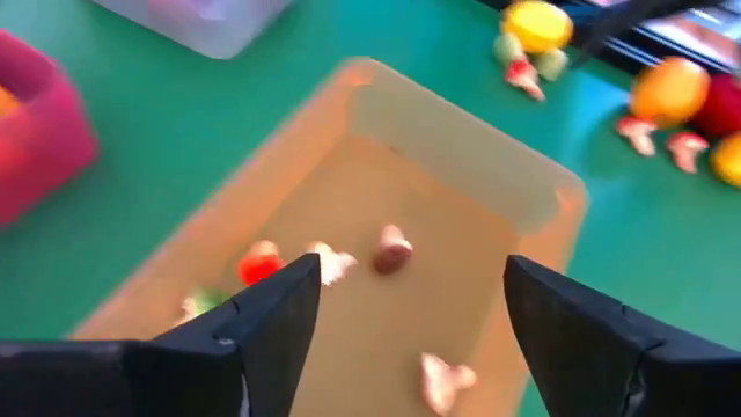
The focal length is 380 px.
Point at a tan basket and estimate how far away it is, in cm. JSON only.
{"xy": [382, 156], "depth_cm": 31.4}
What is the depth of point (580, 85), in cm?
40.1
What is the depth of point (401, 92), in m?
0.276
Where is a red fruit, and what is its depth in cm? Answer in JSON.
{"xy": [716, 122], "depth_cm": 36.7}
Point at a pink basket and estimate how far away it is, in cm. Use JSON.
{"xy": [48, 138], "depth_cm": 22.8}
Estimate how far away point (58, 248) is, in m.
0.242
